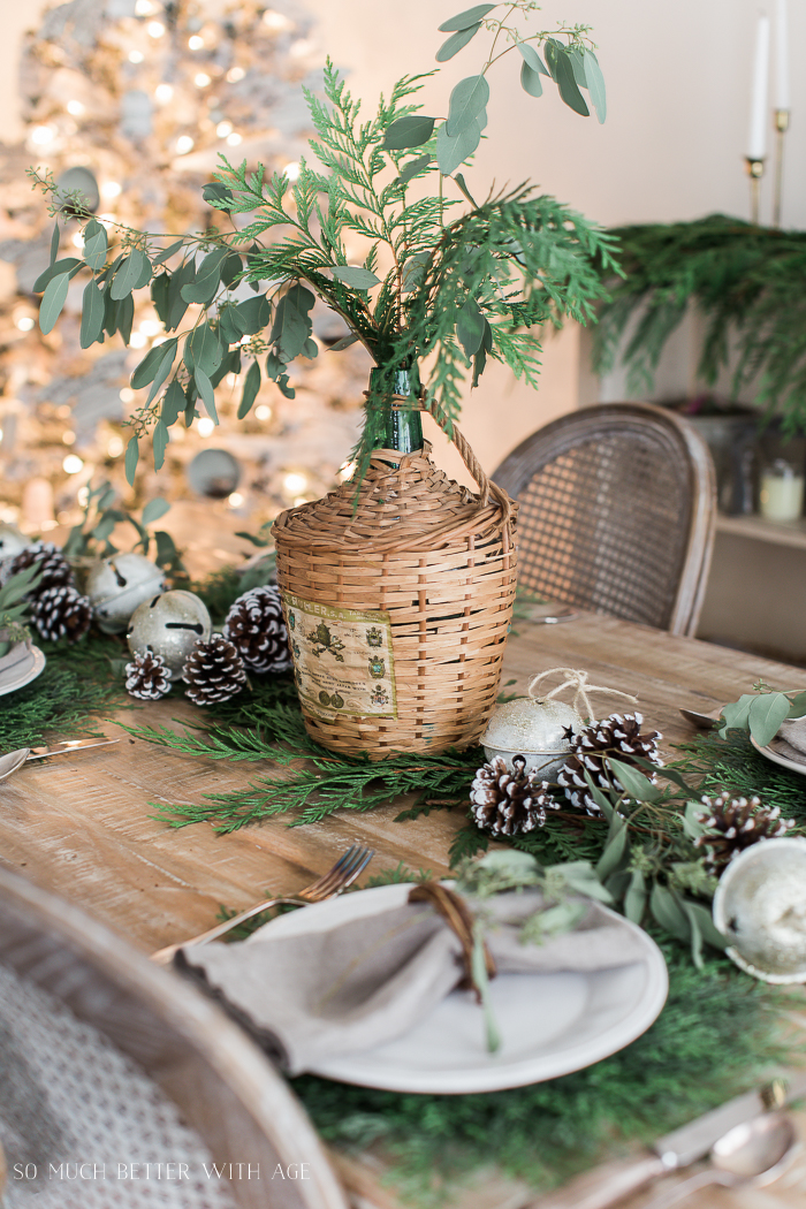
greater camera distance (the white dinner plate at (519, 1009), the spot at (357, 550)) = The spot at (357, 550).
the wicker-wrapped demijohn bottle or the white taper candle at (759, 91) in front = The wicker-wrapped demijohn bottle.
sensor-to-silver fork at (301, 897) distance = 101.7 centimeters.
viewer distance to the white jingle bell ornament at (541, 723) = 113.9 centimeters.
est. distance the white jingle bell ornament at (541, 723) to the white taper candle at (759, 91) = 186.2 centimeters.
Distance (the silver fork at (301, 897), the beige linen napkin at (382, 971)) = 13.3 centimeters.
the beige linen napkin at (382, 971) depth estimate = 89.8 centimeters.
